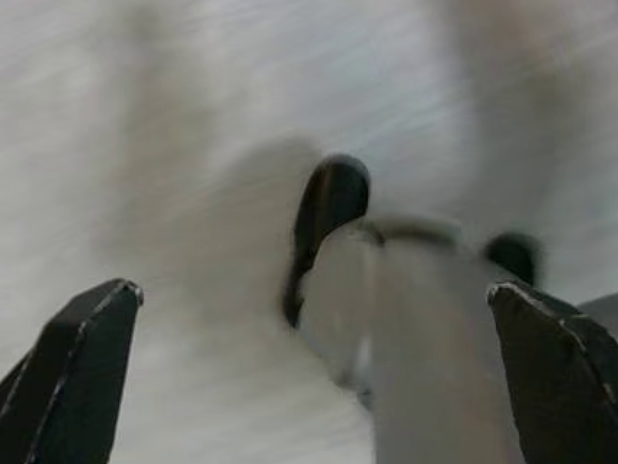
So how much further back is the point at (195, 118) than the point at (508, 329), then, in mm?
518 millimetres.
Which is closest to the camera between the point at (13, 406) and the point at (439, 79)?
The point at (13, 406).
So how far is the point at (67, 415) from the point at (13, 406), in mm?
7 millimetres.
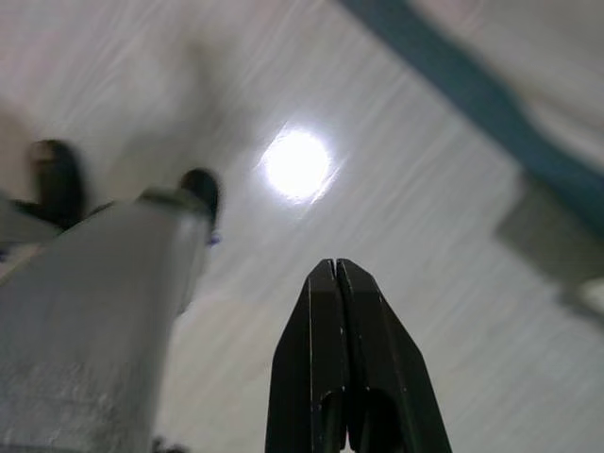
Which is closest to the camera between the point at (308, 321) and the point at (129, 123)?
The point at (308, 321).
So how far is the point at (271, 290) from the point at (174, 25), in mm?
426 millimetres.
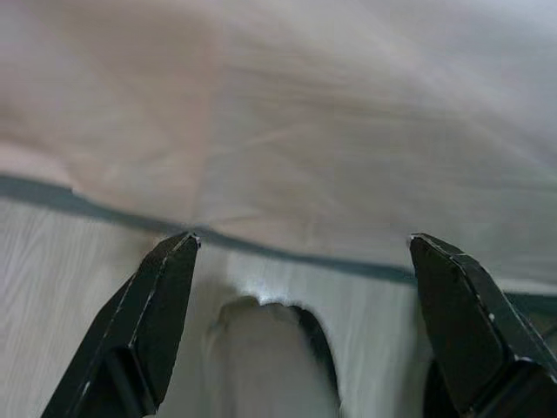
Which is closest to the camera between the point at (230, 253) and the point at (104, 357)?
The point at (104, 357).
So how far is the point at (216, 138) from the point at (470, 302), in mm?
166 millimetres.
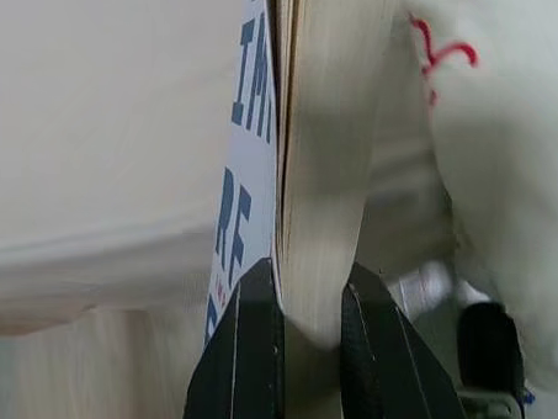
So how far is the point at (437, 377) from the point at (237, 394), in mm?
29 millimetres.
